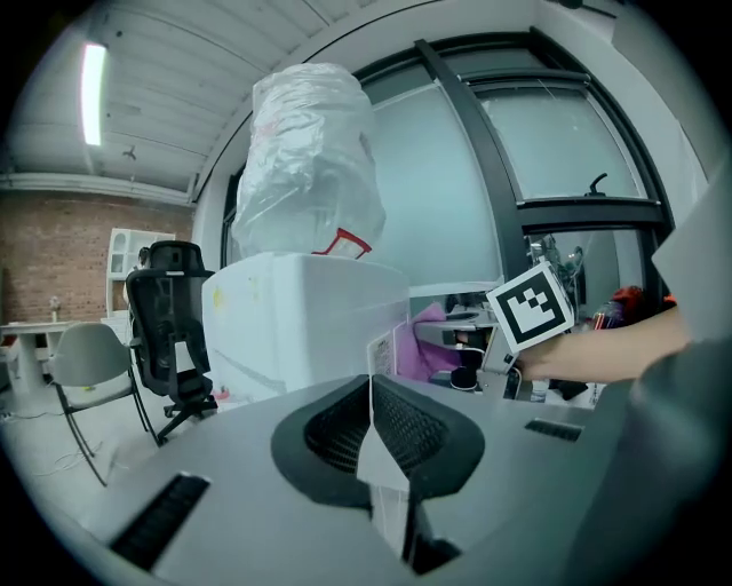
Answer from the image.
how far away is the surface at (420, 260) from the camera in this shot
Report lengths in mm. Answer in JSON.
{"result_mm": 735}
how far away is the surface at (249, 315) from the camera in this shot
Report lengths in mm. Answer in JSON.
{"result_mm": 133}
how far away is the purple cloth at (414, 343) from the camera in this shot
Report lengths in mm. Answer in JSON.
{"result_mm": 249}
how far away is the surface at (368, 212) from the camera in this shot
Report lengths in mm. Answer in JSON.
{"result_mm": 280}
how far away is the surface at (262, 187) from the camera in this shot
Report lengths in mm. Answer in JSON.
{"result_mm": 201}
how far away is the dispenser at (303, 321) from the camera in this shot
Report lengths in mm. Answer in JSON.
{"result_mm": 111}
